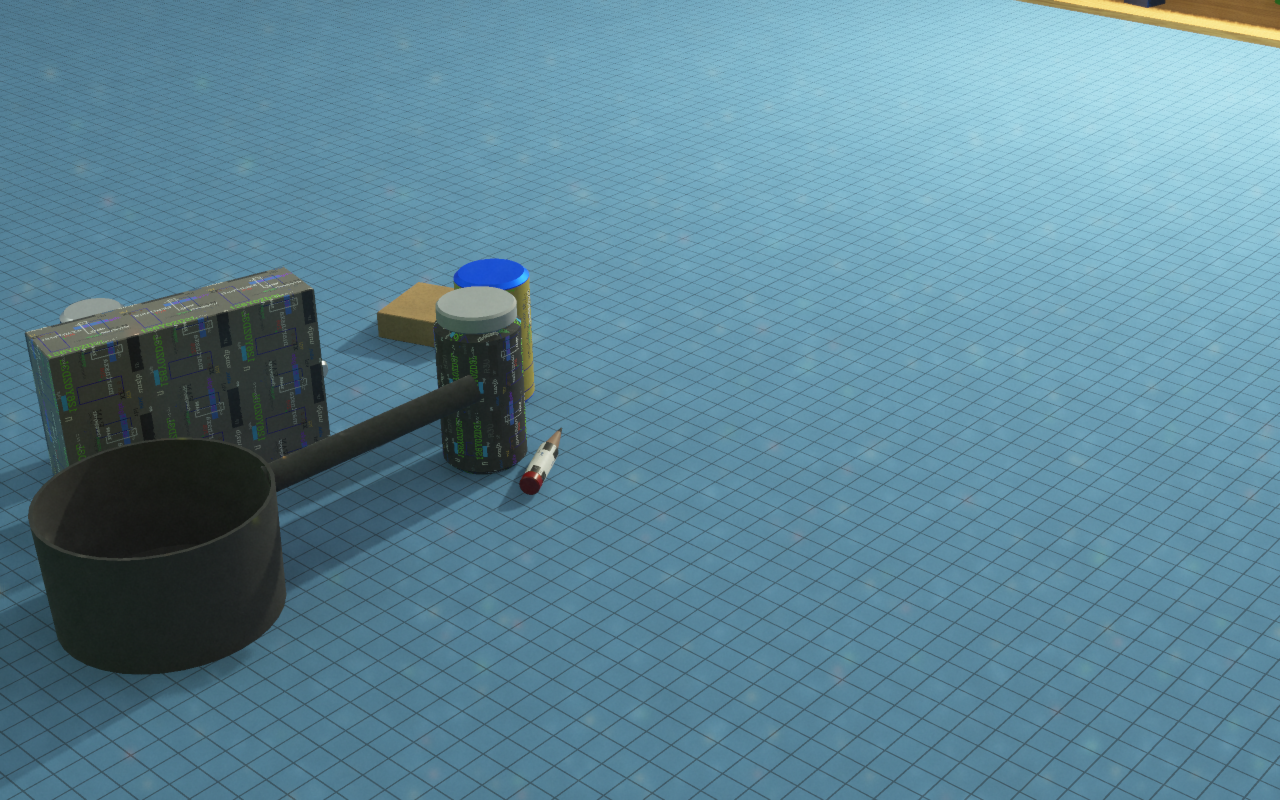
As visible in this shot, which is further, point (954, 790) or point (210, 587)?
point (210, 587)

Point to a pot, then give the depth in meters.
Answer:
(178, 513), 1.299 meters

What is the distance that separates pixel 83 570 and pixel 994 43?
1786mm

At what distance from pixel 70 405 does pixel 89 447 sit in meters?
0.040

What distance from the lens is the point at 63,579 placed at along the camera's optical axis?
1.149 m

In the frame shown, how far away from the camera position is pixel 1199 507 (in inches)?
53.06

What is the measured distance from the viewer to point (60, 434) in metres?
1.291

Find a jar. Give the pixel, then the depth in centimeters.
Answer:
(496, 366), 136.1 centimeters

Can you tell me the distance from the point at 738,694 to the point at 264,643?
339mm

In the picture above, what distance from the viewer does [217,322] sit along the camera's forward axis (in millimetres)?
1324

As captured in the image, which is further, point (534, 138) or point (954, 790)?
point (534, 138)

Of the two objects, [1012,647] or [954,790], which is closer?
[954,790]

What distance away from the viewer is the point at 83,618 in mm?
1158

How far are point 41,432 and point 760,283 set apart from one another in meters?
0.718

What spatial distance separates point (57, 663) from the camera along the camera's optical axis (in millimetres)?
1183

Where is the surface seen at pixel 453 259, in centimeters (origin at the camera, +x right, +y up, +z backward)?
(-20.0, 15.1, -182.1)

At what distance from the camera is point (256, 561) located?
1.184 meters

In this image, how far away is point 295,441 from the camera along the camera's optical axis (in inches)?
55.41

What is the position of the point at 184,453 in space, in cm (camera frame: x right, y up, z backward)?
(-34.3, -4.0, -127.8)
